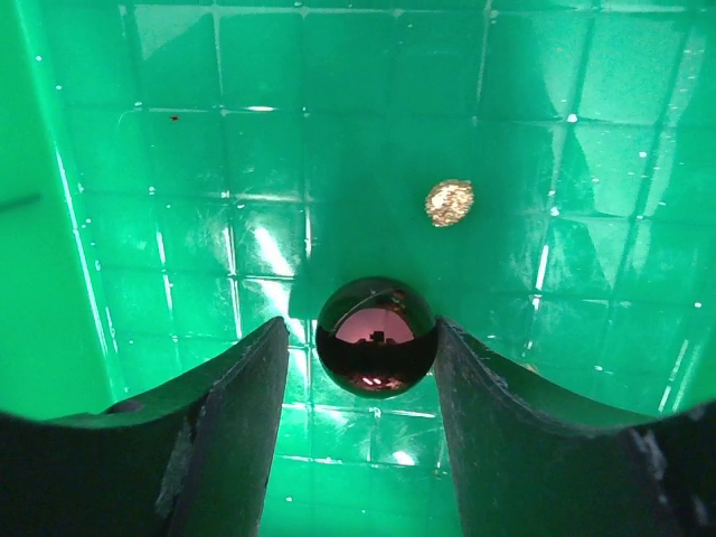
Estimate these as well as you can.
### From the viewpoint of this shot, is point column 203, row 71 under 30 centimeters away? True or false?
true

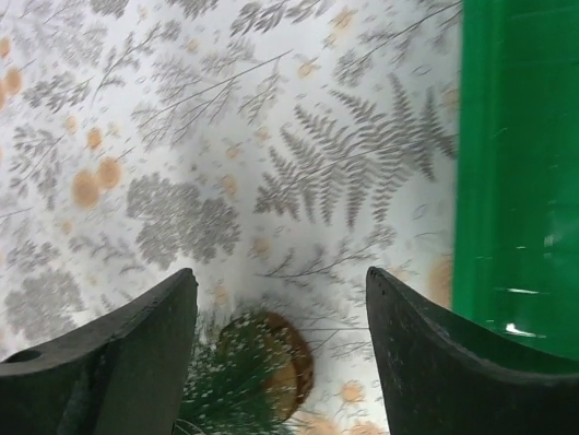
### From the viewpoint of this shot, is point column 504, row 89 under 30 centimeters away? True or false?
true

